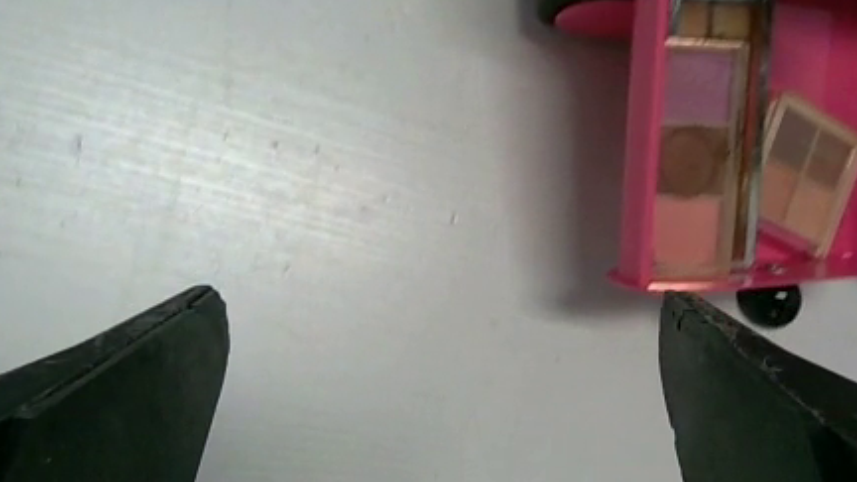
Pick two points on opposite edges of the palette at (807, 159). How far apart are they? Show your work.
Actual size ≈ 6.7 cm
Endpoints: (779, 239), (824, 114)
Size in pixels = √((824 - 779)² + (239 - 114)²) = 133 px
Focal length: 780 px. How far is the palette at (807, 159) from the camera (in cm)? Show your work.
Depth = focal length × actual size / size in pixels = 780 × 6.7 / 133 = 39.3 cm
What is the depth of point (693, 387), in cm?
12.5
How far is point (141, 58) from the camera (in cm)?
32.6
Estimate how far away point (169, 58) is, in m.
0.330
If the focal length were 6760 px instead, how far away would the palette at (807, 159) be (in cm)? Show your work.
Depth = focal length × actual size / size in pixels = 6760 × 6.7 / 133 = 340.5 cm
